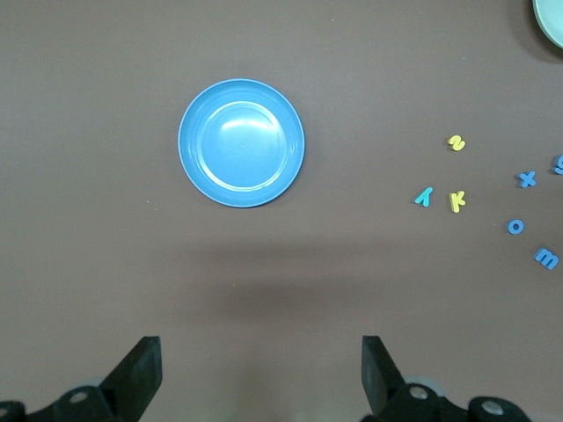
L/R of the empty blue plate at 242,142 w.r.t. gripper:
Left
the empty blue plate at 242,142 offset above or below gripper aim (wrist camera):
5.7 inches up
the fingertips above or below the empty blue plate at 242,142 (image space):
Below
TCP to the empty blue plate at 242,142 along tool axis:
15.6 inches
